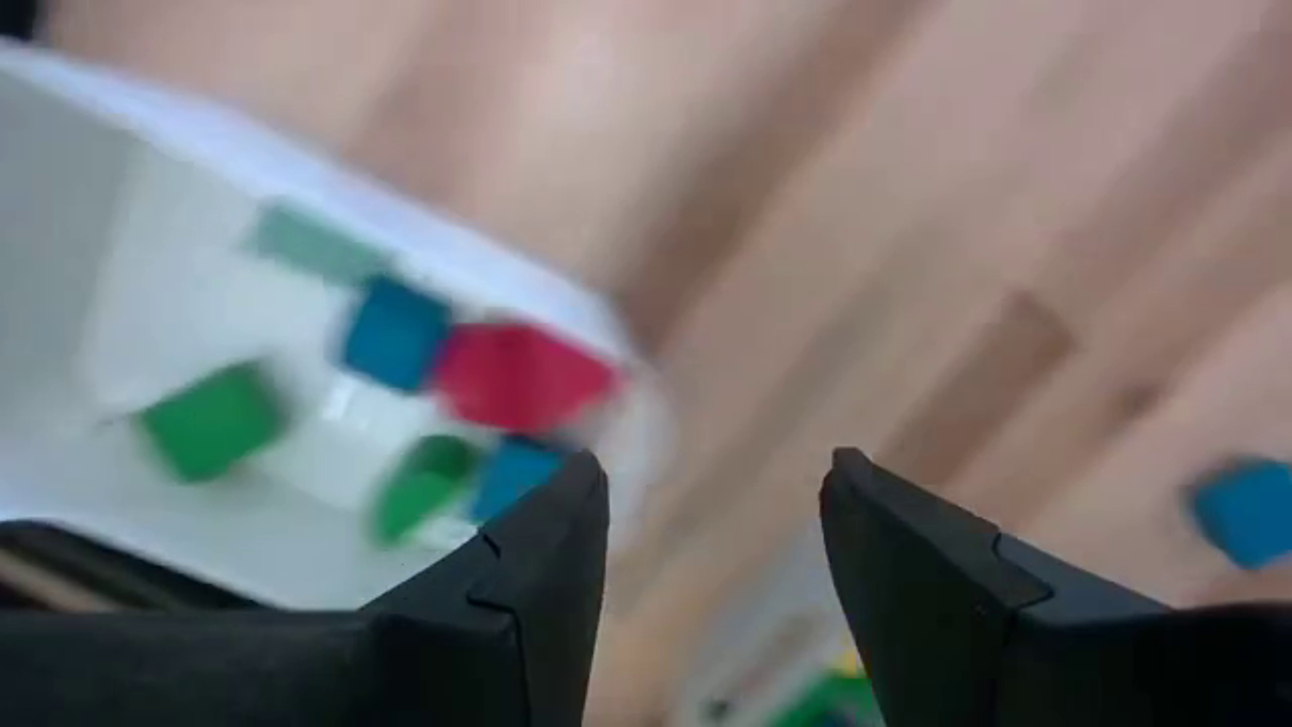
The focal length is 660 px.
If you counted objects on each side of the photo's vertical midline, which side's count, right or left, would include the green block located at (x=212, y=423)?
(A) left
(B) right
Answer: (A)
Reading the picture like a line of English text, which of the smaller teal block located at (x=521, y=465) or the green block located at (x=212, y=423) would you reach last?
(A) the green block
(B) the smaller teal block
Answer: (B)
